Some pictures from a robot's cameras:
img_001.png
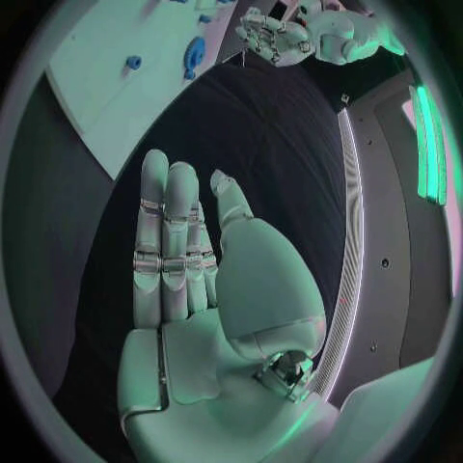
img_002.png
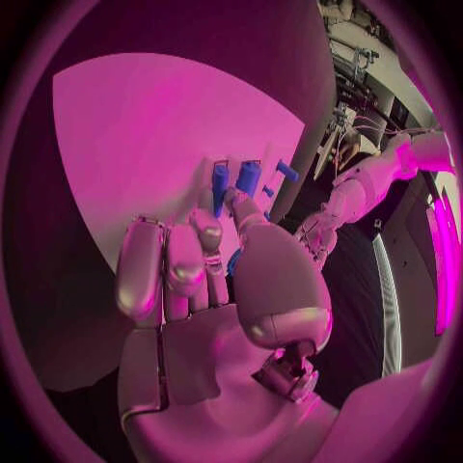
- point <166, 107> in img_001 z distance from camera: 19.9 cm
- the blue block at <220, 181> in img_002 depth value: 11.9 cm
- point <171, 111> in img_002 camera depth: 7.3 cm
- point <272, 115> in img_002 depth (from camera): 15.2 cm
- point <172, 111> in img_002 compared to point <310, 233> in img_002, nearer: Point <172, 111> in img_002
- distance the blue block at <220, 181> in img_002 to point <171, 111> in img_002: 6.5 cm
